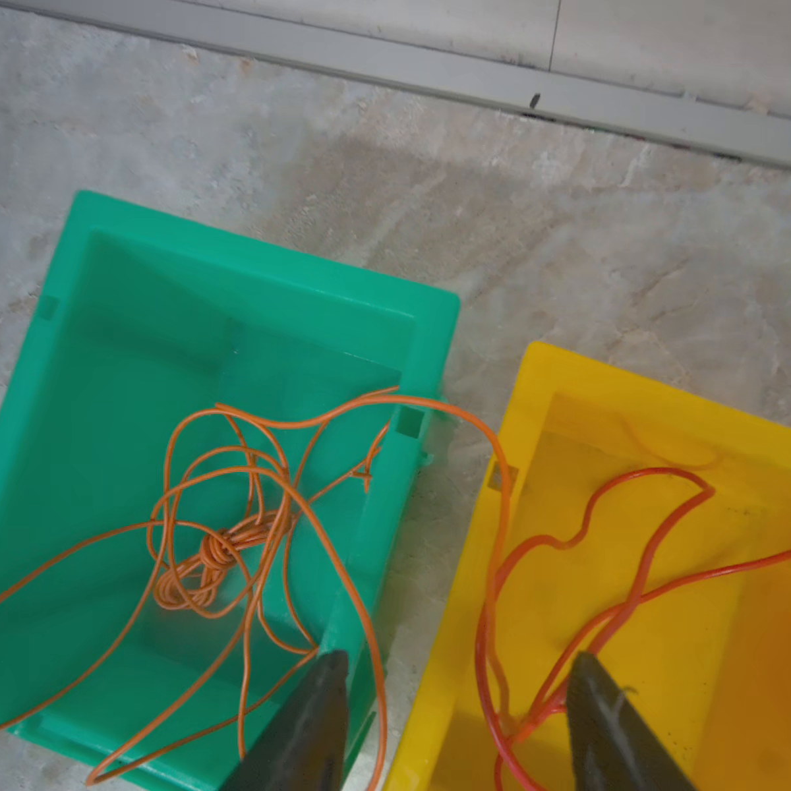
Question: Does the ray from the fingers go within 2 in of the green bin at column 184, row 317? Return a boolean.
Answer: False

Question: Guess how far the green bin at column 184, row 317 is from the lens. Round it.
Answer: Approximately 7 in

